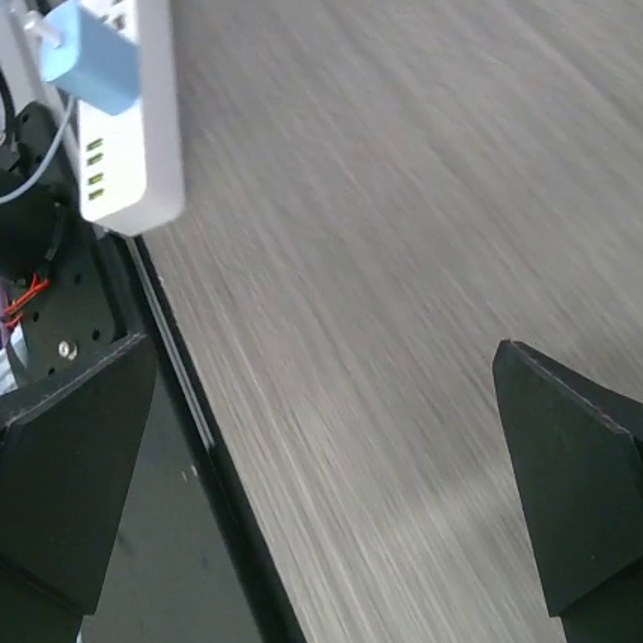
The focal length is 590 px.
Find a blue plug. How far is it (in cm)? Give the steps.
Position in the image: (94, 63)
Opposite edges: (72, 96), (107, 26)
Size in the image = √((107 − 72)² + (96 − 26)²) = 78 px
Real size ≈ 4.3 cm
Distance from the camera = focal length × real size / size in the image = 590 × 4.3 / 78 = 32.5 cm
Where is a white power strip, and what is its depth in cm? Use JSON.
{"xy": [130, 151], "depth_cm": 31.6}
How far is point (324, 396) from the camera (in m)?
0.267
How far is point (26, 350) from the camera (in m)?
0.357
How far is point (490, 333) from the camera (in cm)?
23.7
